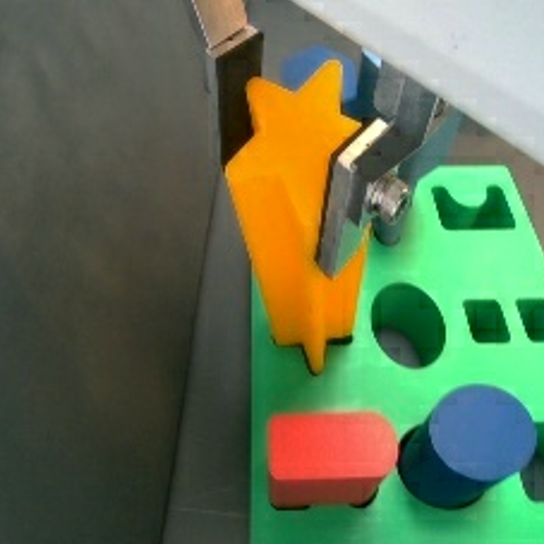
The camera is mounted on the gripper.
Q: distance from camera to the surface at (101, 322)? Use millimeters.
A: 253 millimetres
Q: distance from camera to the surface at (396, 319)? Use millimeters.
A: 311 millimetres
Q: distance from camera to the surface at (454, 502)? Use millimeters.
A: 205 millimetres
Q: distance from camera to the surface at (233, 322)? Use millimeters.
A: 327 millimetres
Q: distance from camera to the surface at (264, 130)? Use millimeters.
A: 139 millimetres
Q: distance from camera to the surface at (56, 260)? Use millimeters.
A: 240 millimetres
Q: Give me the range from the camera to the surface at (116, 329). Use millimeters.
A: 261 millimetres
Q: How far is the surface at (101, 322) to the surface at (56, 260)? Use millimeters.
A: 42 millimetres
